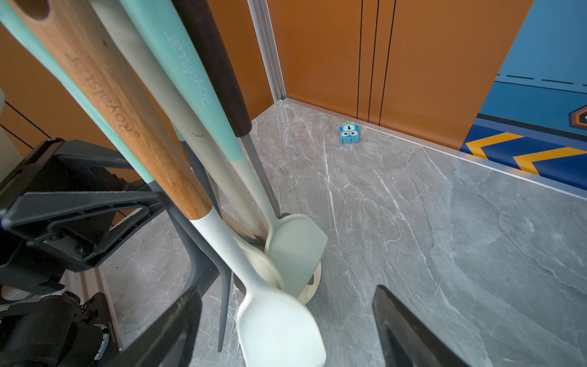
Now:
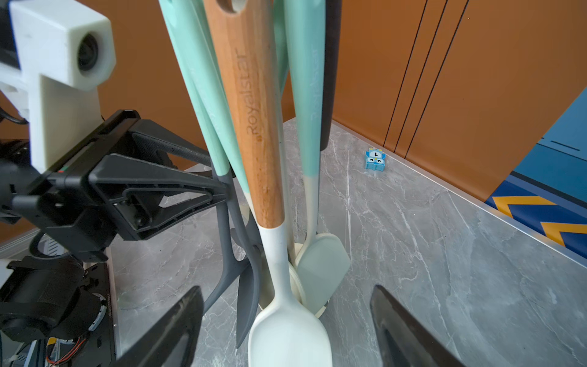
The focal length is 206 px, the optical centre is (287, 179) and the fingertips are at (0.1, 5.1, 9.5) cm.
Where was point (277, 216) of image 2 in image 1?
[199, 205]
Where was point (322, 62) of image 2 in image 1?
[191, 47]
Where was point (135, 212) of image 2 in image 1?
[75, 243]
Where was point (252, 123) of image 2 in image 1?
[121, 120]
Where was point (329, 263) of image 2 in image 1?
[304, 242]
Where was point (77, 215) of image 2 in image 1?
[10, 254]
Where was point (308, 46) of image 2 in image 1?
[160, 34]
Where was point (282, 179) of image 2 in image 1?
[199, 169]
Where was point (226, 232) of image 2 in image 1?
[186, 237]
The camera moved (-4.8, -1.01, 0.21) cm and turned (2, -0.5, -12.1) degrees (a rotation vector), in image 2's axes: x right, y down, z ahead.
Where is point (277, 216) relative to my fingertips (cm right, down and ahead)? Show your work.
Same point in image 1: (199, 205)
Lens distortion: small
Without the rotation = (199, 205) rotated by (-2, 0.5, 12.1) degrees = (197, 193)
Disparity in x = 197 - 277 = -80 px
Pixels from centre = 197 - 287 = -90 px
Depth = (focal length * move right - pixels from centre * move ahead) / disparity = (206 * (-4.8) - (-90) * 0.21) / (-80) = (-988.8 - (-18.9)) / (-80) = -969.9 / (-80) = 12.1 cm
Right of the camera ≈ -0.6 cm
Down from the camera ≈ 2.0 cm
From the fingertips = (right, down, depth) - fingertips = (-0.6, 2.0, 12.1) - (0.1, 5.1, 9.5) = (-0.7, -3.1, 2.6) cm
Is that point where the fingertips would close? no
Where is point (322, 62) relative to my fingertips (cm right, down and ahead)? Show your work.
Same point in image 1: (191, 47)
Lens distortion: small
Without the rotation = (191, 47) rotated by (-2, 0.5, 12.1) degrees = (224, 41)
Disparity in x = 224 - 322 = -98 px
Pixels from centre = 224 - 287 = -63 px
Depth = (focal length * move right - pixels from centre * move ahead) / disparity = (206 * (-4.8) - (-63) * 0.21) / (-98) = (-988.8 - (-13.23)) / (-98) = -975.57 / (-98) = 10.0 cm
Right of the camera ≈ 1.7 cm
Down from the camera ≈ -5.3 cm
From the fingertips = (right, down, depth) - fingertips = (1.7, -5.3, 10.0) - (0.1, 5.1, 9.5) = (1.6, -10.4, 0.5) cm
Is that point where the fingertips would close? no
